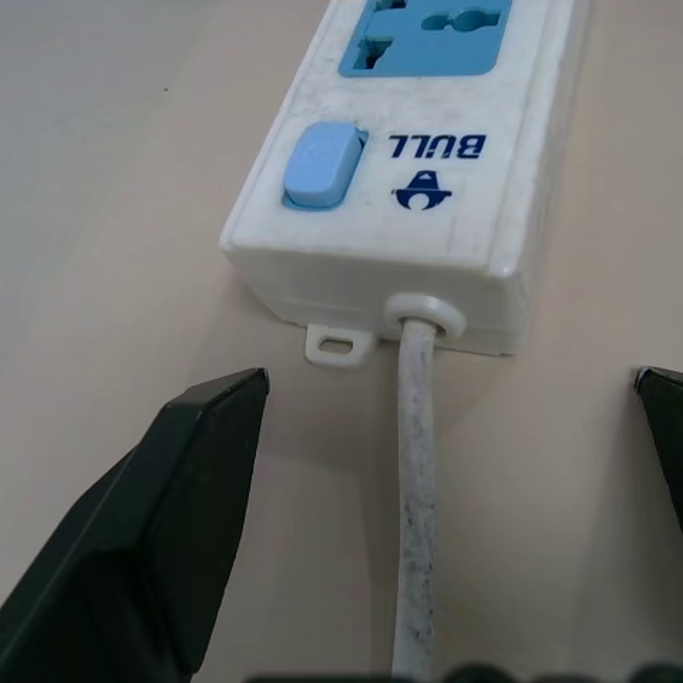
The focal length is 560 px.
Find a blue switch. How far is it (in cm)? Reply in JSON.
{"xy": [327, 152], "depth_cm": 9.6}
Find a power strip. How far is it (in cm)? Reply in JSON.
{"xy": [393, 202], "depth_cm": 9.2}
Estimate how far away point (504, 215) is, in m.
0.09
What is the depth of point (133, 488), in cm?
6.2
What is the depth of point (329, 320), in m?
0.11
